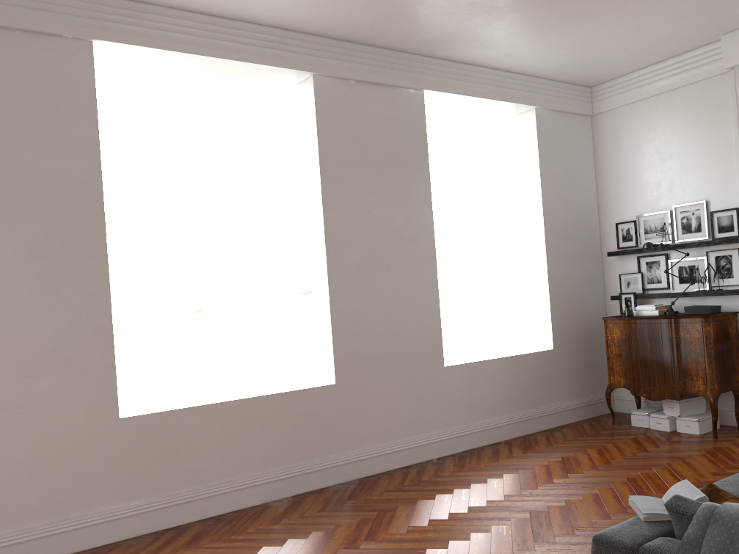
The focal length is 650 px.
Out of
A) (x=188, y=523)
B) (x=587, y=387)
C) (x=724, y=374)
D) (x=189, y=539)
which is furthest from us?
(x=587, y=387)

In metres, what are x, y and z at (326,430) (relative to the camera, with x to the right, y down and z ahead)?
(-0.38, 1.35, 5.70)

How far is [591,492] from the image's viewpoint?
16.3ft

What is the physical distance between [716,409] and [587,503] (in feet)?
7.77

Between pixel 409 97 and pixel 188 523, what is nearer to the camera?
pixel 188 523

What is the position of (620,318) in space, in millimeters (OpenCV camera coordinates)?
(2744, 458, 7095)

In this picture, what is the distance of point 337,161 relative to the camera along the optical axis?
596 cm

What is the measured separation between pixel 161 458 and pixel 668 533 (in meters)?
3.66

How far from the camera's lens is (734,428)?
6669 mm

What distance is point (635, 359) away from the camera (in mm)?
6912

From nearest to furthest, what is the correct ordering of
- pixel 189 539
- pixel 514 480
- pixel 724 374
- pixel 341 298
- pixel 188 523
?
1. pixel 189 539
2. pixel 188 523
3. pixel 514 480
4. pixel 341 298
5. pixel 724 374

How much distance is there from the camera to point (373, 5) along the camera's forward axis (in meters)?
5.35

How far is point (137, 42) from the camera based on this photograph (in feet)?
16.3

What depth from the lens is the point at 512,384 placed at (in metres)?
7.02

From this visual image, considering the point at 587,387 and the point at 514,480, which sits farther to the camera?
the point at 587,387

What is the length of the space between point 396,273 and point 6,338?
3313 mm

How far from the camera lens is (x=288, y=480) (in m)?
5.45

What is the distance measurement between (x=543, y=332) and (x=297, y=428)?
3359 mm

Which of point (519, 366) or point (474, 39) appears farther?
point (519, 366)

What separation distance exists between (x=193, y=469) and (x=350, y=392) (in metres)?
1.53

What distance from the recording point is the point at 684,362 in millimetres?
6517

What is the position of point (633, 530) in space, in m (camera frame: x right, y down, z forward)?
(1.02, 0.98, 2.49)

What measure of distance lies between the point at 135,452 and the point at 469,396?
10.9ft
